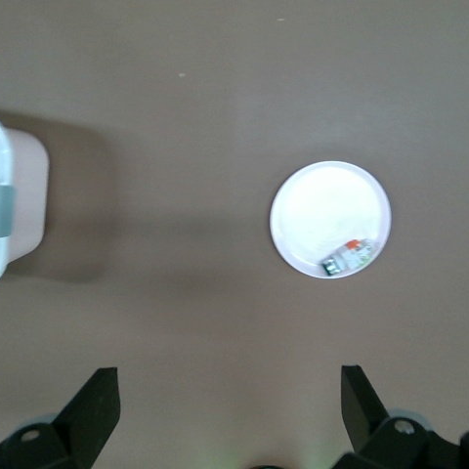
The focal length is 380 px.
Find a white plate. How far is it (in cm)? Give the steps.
Position in the image: (329, 204)
Endpoints: (270, 219), (390, 219)
Size in pixels = 390 - 270 = 120 px
Actual size ≈ 18.8 cm
Depth = focal length · actual size / size in pixels = 380 · 18.8 / 120 = 59.5 cm
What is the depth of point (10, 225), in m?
0.473
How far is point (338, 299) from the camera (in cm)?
62.8
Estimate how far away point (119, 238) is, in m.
0.623
